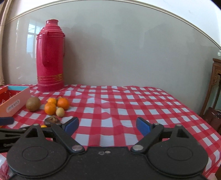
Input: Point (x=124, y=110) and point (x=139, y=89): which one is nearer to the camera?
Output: point (x=124, y=110)
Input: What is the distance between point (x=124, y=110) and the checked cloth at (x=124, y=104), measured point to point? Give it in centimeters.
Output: 3.4
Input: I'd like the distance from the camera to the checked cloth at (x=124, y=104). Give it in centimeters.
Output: 36.2
